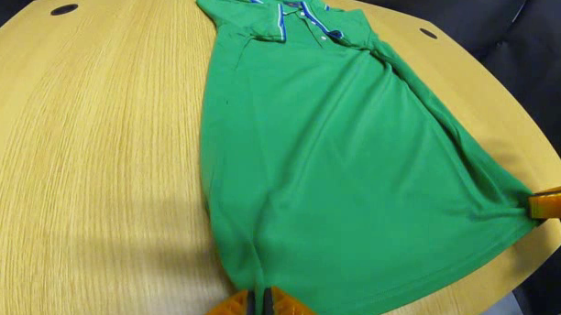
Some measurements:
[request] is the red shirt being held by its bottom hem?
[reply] the shirt is actually green, not red, but it is held near its bottom corners.
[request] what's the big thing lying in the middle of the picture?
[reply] it's a shirt spread out flat.
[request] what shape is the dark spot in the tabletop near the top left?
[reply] it looks like an oval.
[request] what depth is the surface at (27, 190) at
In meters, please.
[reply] about 0.160m
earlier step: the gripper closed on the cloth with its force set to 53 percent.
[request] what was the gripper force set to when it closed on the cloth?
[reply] 53 percent
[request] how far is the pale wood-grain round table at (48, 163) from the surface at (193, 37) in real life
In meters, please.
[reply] about 0.246m
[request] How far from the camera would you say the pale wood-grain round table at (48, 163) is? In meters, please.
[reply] about 0.178m
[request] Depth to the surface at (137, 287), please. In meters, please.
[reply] about 0.145m
